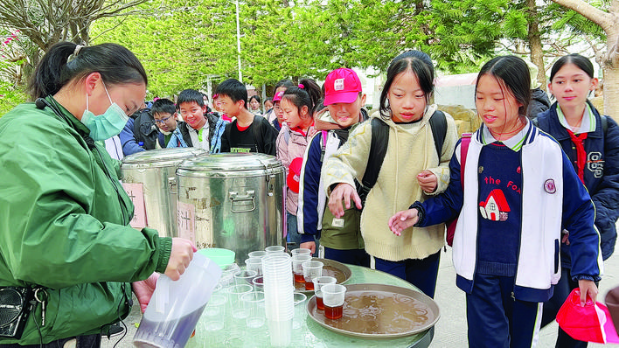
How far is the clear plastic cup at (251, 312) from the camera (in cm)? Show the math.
Edge pixels: (251, 291), (258, 327)
Physical size ≈ 14.4 cm
Size in pixels = √((258 − 251)² + (327 − 291)²) = 37 px
Focal length ≈ 410 px
Depth = focal length × physical size ÷ size in pixels = 410 × 14.4 ÷ 37 = 159.6 cm
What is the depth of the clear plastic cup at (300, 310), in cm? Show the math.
Edge pixels: (300, 292), (299, 328)
Physical size ≈ 15.0 cm
Size in pixels = √((300 − 299)² + (328 − 292)²) = 36 px
Depth = focal length × physical size ÷ size in pixels = 410 × 15.0 ÷ 36 = 170.8 cm
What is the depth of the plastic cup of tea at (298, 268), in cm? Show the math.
Edge pixels: (301, 248), (302, 283)
Physical size ≈ 16.2 cm
Size in pixels = √((302 − 301)² + (283 − 248)²) = 35 px
Depth = focal length × physical size ÷ size in pixels = 410 × 16.2 ÷ 35 = 189.8 cm
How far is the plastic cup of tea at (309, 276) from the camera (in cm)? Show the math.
Edge pixels: (312, 260), (312, 290)
Physical size ≈ 13.9 cm
Size in pixels = 290 − 260 = 30 px
Depth = focal length × physical size ÷ size in pixels = 410 × 13.9 ÷ 30 = 190.0 cm
